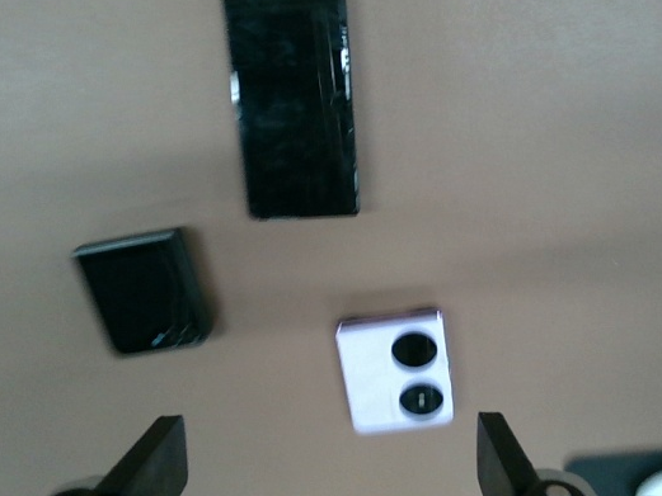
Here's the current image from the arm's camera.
With depth held fixed, what translation aligns the gripper with the long black slab phone located at (291, 81)?
A. left 3.4 cm; down 14.5 cm B. right 3.4 cm; up 14.5 cm C. right 3.4 cm; down 14.5 cm D. left 3.4 cm; up 14.5 cm
D.
How far away is the squarish black phone located at (146, 289) from the hand's fingertips?
A. 41.9 cm B. 149.6 cm C. 22.2 cm D. 79.2 cm
C.
does the white-lilac phone located at (395, 373) fall within 10 cm of gripper tips
A. Yes B. No
B.
If we only count the gripper's forward direction, how far is the long black slab phone located at (291, 81) from the fingertips?
A. 7.1 cm B. 14.7 cm C. 30.4 cm
B.
